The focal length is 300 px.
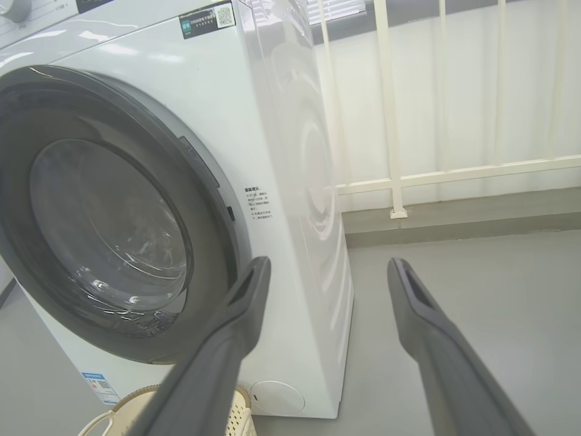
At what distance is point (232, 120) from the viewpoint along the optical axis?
0.381m

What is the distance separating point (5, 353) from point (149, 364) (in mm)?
981

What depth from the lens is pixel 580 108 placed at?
1039 mm

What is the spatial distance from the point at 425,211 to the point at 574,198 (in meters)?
0.576

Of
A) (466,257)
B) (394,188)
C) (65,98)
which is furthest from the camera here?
(394,188)

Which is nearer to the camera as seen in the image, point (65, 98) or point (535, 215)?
point (65, 98)

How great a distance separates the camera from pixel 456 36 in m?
1.077

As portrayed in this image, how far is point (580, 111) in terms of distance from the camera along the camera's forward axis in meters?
1.041

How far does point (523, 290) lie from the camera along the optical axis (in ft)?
2.507

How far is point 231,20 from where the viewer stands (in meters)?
0.348

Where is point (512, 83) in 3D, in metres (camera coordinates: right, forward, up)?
(0.838, 1.077, 0.513)

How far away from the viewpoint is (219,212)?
1.288 feet

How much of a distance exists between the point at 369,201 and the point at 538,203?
26.88 inches

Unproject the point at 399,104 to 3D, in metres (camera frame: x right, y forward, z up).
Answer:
(0.439, 1.203, 0.460)

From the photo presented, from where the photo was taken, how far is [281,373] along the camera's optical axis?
528 mm

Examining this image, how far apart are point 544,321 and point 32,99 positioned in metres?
1.054

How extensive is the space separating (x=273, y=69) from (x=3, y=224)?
20.53 inches

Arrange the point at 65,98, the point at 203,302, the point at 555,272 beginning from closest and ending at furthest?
the point at 65,98 → the point at 203,302 → the point at 555,272

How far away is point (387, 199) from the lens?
135.4 centimetres

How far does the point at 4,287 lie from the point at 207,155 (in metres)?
1.980

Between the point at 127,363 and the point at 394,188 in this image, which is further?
the point at 394,188

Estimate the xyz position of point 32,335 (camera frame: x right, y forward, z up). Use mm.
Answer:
(-1000, 1179, -454)
